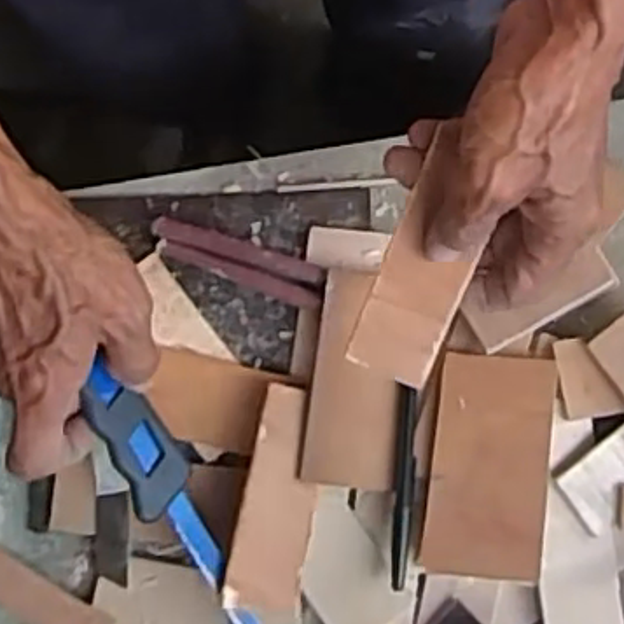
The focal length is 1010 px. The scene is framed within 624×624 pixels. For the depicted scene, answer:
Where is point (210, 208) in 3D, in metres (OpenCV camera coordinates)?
(-0.056, -0.059, 0.574)

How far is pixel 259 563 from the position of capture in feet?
1.713

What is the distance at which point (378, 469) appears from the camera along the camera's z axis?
532mm

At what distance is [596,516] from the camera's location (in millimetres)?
526

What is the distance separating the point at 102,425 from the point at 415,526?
16.5 cm

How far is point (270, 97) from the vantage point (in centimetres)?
104.2

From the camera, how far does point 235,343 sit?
0.566m

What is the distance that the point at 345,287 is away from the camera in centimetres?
54.3

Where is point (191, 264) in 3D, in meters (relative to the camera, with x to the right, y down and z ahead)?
(-0.066, -0.027, 0.574)

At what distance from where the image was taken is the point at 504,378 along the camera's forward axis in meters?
0.530

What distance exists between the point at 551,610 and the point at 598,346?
0.451ft

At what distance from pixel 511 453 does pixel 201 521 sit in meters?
0.159

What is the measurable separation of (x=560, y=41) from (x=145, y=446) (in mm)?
280

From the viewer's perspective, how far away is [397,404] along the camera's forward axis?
537mm

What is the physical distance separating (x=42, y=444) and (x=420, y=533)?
0.192 m

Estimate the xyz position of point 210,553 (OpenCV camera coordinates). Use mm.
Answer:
(-48, 117, 515)

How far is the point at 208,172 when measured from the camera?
22.93 inches
